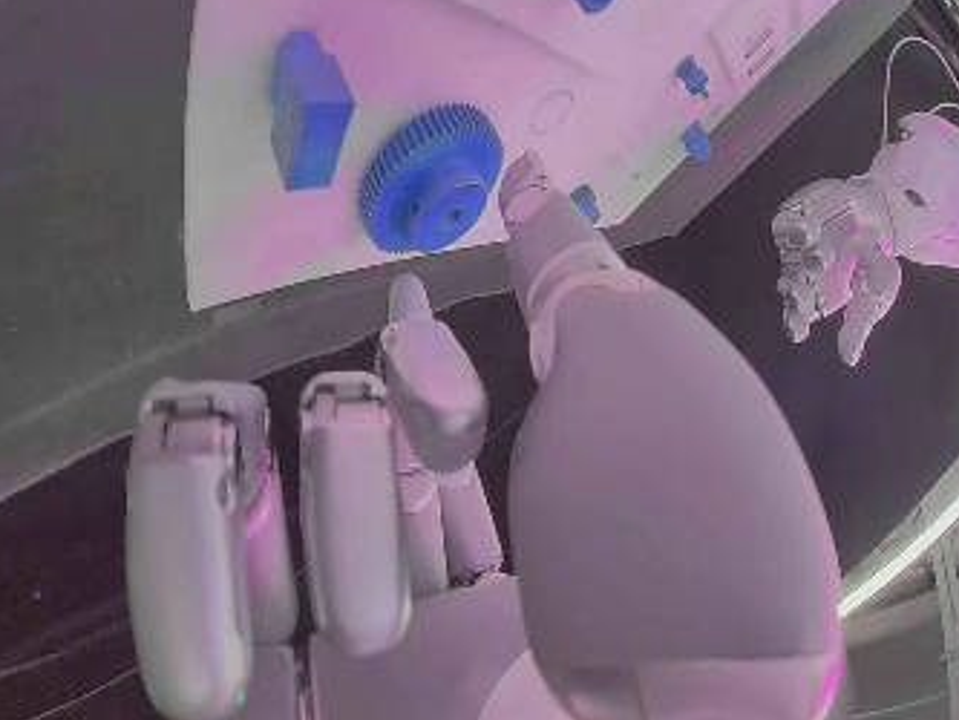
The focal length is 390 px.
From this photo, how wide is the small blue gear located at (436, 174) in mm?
56 mm

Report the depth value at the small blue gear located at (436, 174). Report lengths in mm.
131 mm

